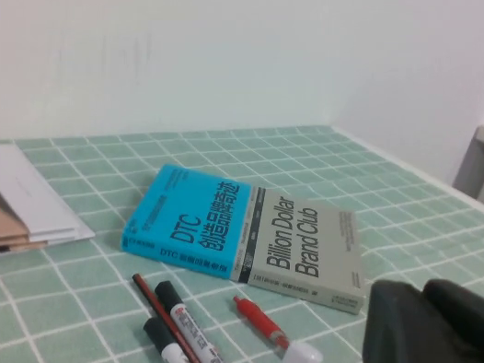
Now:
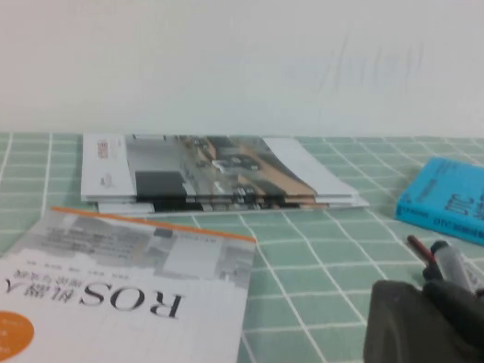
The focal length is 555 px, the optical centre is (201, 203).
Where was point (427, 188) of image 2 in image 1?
[155, 209]
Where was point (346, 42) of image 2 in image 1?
[67, 33]
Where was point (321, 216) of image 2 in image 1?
[37, 258]
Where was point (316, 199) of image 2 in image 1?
[30, 238]
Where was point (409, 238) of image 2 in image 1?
[135, 277]
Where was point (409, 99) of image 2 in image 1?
[143, 95]
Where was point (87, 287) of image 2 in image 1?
out of view
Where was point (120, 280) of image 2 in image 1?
out of view
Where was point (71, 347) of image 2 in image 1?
out of view
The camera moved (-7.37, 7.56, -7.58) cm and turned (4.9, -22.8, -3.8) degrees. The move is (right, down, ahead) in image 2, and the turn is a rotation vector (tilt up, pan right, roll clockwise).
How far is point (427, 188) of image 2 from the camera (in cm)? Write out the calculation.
Same point in image 1: (155, 209)
Lens distortion: small
Corrected for the turn = (155, 209) rotated by (-4.9, 22.8, 3.8) degrees = (380, 263)
Parallax in y = 263 - 188 = 75 px
Pixels from centre = 263 - 203 = 60 px
Depth = (focal length · move down - pixels from centre · move ahead) / parallax = (555 · 7.56 - 60 · (-7.58)) / 75 = (4195.8 - (-454.8)) / 75 = 4650.6 / 75 = 62.0 cm
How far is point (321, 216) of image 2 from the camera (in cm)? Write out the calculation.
Same point in image 1: (37, 258)
Lens distortion: small
Corrected for the turn = (37, 258) rotated by (-4.9, 22.8, 3.8) degrees = (257, 301)
Parallax in y = 301 - 216 = 85 px
Pixels from centre = 301 - 203 = 98 px
Depth = (focal length · move down - pixels from centre · move ahead) / parallax = (555 · 7.56 - 98 · (-7.58)) / 85 = (4195.8 - (-742.84)) / 85 = 4938.64 / 85 = 58.1 cm
